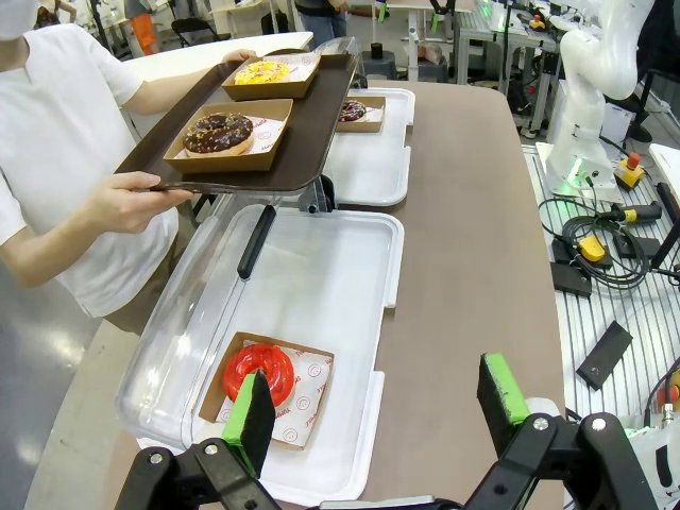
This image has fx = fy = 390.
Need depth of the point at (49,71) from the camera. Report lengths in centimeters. I'd say 42.5 centimeters.
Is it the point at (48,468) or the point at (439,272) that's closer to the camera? The point at (439,272) is nearer the lens.
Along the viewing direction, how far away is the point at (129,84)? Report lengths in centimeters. The point at (129,84) sits about 62.3 centimeters away.
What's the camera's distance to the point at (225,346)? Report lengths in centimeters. Approximately 52.0 centimeters.
